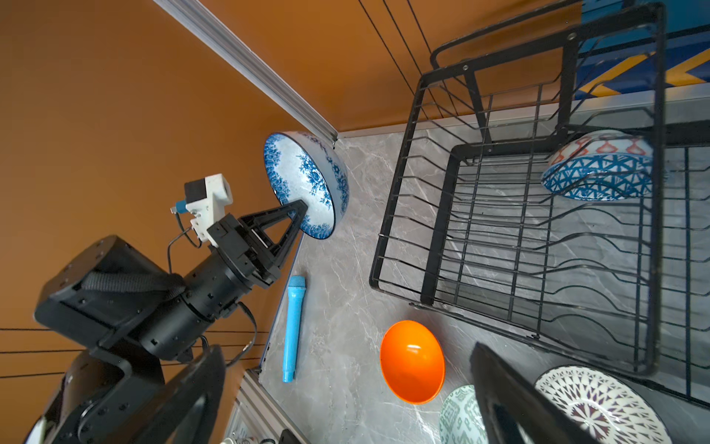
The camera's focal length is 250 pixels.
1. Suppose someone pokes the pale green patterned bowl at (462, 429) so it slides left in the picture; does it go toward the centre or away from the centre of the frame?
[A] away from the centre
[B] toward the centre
[B] toward the centre
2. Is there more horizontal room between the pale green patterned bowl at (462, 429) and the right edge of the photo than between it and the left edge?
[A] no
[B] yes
[A] no
